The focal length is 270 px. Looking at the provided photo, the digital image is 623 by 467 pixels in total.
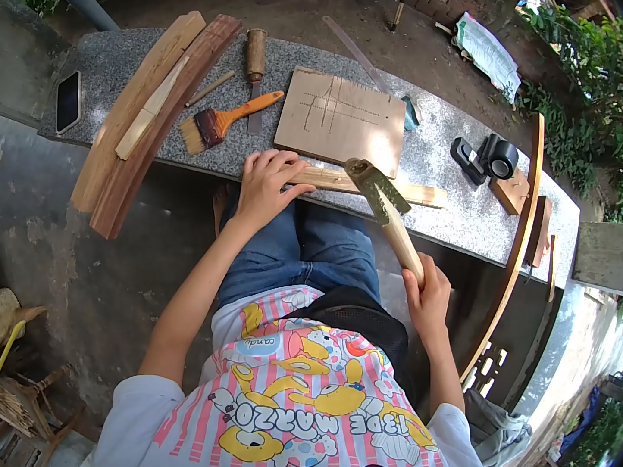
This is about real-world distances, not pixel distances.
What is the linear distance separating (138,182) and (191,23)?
0.329 metres

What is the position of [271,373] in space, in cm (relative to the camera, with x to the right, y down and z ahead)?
(-3.9, 14.8, 24.8)

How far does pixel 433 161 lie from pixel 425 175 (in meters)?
0.039

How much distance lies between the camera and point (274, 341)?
1.029 feet

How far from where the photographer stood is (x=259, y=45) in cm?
38.0

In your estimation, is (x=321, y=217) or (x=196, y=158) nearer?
(x=196, y=158)

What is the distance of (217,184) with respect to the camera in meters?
0.960

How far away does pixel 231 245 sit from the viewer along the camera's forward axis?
386 millimetres

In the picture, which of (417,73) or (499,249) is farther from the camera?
(417,73)

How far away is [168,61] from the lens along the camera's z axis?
1.204 ft

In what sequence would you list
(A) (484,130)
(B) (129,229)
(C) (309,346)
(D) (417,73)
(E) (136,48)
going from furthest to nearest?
(D) (417,73), (B) (129,229), (A) (484,130), (E) (136,48), (C) (309,346)

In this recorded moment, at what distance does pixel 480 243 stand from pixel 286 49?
1.850 ft

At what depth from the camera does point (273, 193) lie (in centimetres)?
38.8

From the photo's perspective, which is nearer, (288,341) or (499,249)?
(288,341)

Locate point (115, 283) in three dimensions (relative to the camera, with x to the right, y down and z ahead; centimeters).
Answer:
(-87.1, 23.1, 92.9)

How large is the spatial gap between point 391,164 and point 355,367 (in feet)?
1.073

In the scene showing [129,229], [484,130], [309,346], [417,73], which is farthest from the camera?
[417,73]

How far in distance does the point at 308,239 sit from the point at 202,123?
0.324 meters

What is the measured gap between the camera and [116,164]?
35.6cm

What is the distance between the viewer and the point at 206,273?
37.0 centimetres

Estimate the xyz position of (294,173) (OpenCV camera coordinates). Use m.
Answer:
(-0.025, -0.092, 0.401)

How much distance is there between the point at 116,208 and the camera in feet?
1.176

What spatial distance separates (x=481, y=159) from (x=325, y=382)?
1.625 feet
